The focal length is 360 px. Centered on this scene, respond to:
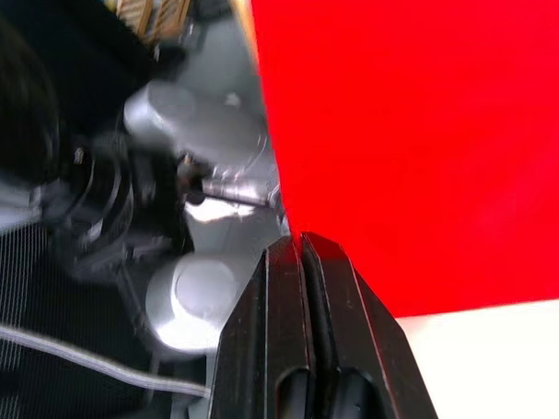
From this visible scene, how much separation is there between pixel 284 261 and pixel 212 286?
253 millimetres

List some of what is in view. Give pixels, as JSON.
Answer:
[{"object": "cloth", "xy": [417, 126]}]

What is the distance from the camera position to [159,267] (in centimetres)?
32.5

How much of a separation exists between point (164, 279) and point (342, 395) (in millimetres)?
275

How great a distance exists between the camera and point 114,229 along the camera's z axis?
293mm

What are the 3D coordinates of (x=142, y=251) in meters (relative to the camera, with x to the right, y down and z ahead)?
(-0.121, 0.037, 0.317)

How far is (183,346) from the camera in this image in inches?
12.16

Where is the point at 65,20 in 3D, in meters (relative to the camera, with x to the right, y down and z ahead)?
(-0.517, -0.457, 0.856)

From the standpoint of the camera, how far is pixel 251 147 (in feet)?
1.595

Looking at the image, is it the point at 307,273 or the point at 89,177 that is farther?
the point at 89,177

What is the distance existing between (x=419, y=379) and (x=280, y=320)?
0.95 inches

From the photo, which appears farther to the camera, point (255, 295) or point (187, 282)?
point (187, 282)

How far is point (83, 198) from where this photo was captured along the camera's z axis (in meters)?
0.263

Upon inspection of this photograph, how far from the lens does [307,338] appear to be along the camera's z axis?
0.199 feet

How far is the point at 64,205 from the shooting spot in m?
0.257

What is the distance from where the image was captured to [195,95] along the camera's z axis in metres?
0.443

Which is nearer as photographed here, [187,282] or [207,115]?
[187,282]
